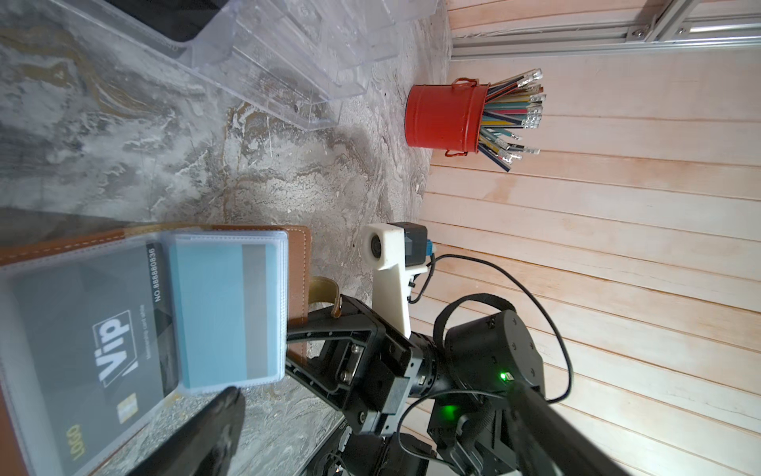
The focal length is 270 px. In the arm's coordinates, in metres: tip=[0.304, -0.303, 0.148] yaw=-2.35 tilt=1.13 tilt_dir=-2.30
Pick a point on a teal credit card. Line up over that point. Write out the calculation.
Teal credit card: at (214, 313)
Spot straight below the gripper: (175, 312)
Gap right in the image ≈ 0.013 m
Gap up in the image ≈ -0.006 m
Image right, in the arm's axes = (cos(yaw), sin(yaw)) = (cos(-2.35), sin(-2.35)) = (-0.703, -0.711)
Image up, in the arm's axes = (-sin(yaw), cos(yaw)) = (0.711, -0.703)
Move = gap right × image right + gap up × image up = 0.013 × (-0.703, -0.711) + (-0.006) × (0.711, -0.703) = (-0.013, -0.005) m
Goal = tip + move = (0.304, -0.303) + (-0.013, -0.005) = (0.291, -0.308) m
Distance to move = √((-0.013)² + (-0.005)²) = 0.014 m
Already lined up (within 0.02 m)? 0.014 < 0.02, so yes
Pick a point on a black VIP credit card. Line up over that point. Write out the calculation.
Black VIP credit card: at (82, 329)
Spot straight below the gripper: (175, 312)
Gap right in the image ≈ -0.030 m
Gap up in the image ≈ 0.012 m, after correcting for the viewing angle (in raw pixels, the point is below the landing spot)
Image right, in the arm's axes = (cos(yaw), sin(yaw)) = (cos(-2.35), sin(-2.35)) = (-0.703, -0.711)
Image up, in the arm's axes = (-sin(yaw), cos(yaw)) = (0.711, -0.703)
Move = gap right × image right + gap up × image up = -0.030 × (-0.703, -0.711) + 0.012 × (0.711, -0.703) = (0.030, 0.013) m
Goal = tip + move = (0.304, -0.303) + (0.030, 0.013) = (0.334, -0.290) m
Distance to move = √(0.030² + 0.013²) = 0.033 m
Already lined up (within 0.02 m)? 0.033 ≥ 0.02, so no
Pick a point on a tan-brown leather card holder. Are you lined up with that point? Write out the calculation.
Tan-brown leather card holder: at (298, 255)
Spot straight below the gripper: (175, 312)
Gap right in the image ≈ 0.063 m
Gap up in the image ≈ 0.009 m
Image right, in the arm's axes = (cos(yaw), sin(yaw)) = (cos(-2.35), sin(-2.35)) = (-0.703, -0.711)
Image up, in the arm's axes = (-sin(yaw), cos(yaw)) = (0.711, -0.703)
Move = gap right × image right + gap up × image up = 0.063 × (-0.703, -0.711) + 0.009 × (0.711, -0.703) = (-0.038, -0.051) m
Goal = tip + move = (0.304, -0.303) + (-0.038, -0.051) = (0.266, -0.354) m
Distance to move = √((-0.038)² + (-0.051)²) = 0.064 m
Lined up (within 0.02 m)? 0.064 ≥ 0.02, so no
